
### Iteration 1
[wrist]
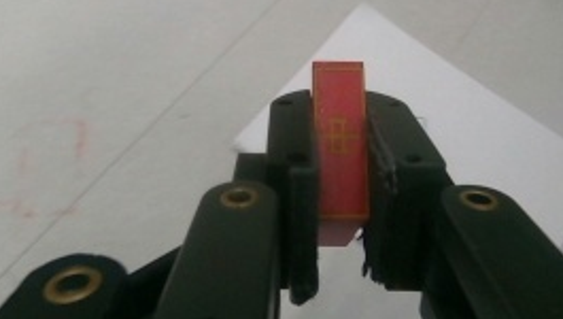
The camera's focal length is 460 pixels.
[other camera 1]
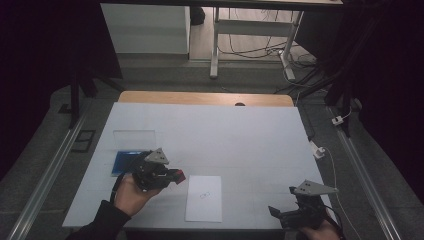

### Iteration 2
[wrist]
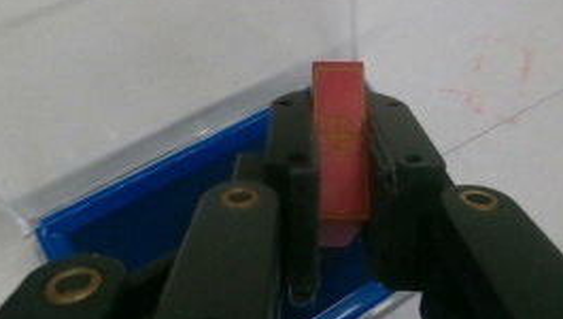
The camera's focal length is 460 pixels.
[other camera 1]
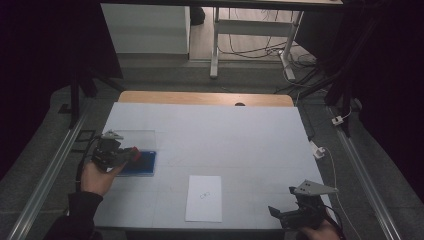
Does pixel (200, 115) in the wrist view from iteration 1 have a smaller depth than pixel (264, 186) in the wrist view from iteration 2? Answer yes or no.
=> No.
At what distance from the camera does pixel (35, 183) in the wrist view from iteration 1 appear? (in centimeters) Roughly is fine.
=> 20cm.
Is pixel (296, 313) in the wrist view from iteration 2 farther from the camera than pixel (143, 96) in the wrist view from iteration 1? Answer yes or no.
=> No.
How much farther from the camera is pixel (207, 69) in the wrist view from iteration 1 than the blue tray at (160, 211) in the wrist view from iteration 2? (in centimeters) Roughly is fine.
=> 6cm.
